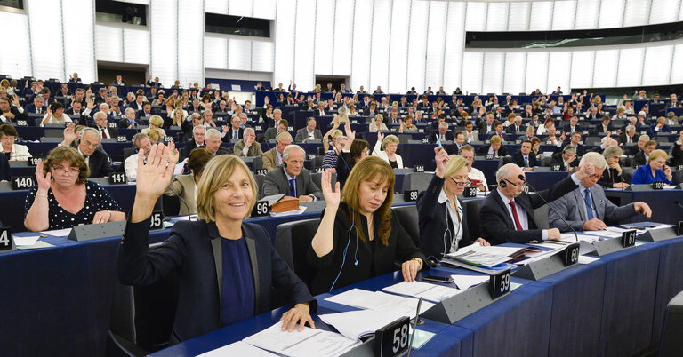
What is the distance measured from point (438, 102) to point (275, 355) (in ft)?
53.9

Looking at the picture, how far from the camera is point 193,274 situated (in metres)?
1.56

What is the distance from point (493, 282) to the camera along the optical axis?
1.68m

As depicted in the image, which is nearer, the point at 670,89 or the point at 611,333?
the point at 611,333

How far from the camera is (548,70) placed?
23.2 m

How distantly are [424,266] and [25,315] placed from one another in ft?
6.15

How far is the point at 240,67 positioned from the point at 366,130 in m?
11.5

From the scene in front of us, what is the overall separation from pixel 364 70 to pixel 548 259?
21.3 m

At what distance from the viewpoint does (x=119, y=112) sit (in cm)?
1060

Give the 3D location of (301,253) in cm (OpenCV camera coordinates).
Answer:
(-19, 35, 223)

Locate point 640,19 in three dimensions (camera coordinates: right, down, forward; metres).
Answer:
(13.15, -7.01, 20.95)

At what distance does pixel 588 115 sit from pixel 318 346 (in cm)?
1629

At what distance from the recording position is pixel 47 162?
2785mm

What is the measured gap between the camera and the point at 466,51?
78.0 feet

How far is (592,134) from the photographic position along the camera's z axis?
12414mm

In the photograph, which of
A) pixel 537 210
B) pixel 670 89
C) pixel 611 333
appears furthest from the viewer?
pixel 670 89

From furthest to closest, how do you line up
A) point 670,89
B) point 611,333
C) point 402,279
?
point 670,89 > point 611,333 > point 402,279

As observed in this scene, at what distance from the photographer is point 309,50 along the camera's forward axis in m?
21.7

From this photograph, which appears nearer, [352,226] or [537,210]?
[352,226]

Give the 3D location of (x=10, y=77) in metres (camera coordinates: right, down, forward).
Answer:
(-9.98, -3.04, 14.37)

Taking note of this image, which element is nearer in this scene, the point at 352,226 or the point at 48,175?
the point at 352,226

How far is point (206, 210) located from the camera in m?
1.62

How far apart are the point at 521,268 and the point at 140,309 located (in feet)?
4.95
